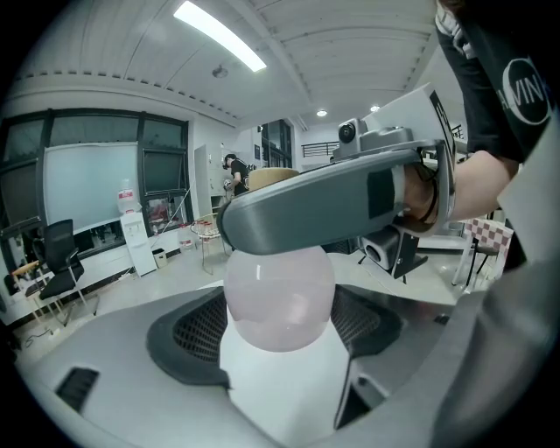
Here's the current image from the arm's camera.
How far does the camera sit from the surface at x=342, y=279?
1: 2.78 m
2: 1.28 m
2
I need the actual distance from the surface at x=248, y=128 to the surface at x=221, y=116, not the on-screen one.
1: 1.01 m
2: 0.68 m
2
Of the surface at x=159, y=222 and the surface at x=221, y=116, which sits deeper in the scene?
1: the surface at x=159, y=222
2: the surface at x=221, y=116
2
So how far away from us is the surface at x=207, y=122 in this picture?
1: 2.17 m
2: 0.60 m
3: 4.11 m
4: 1.14 m
1
I want to know how far the surface at x=334, y=256 is from the camera.
1: 1.76 m
2: 3.33 m
3: 0.93 m
4: 6.29 m
1
How far would I have to move to get from the surface at x=342, y=279 to the surface at x=207, y=122 in a straight line?
1: 2.51 m
2: 3.60 m
2
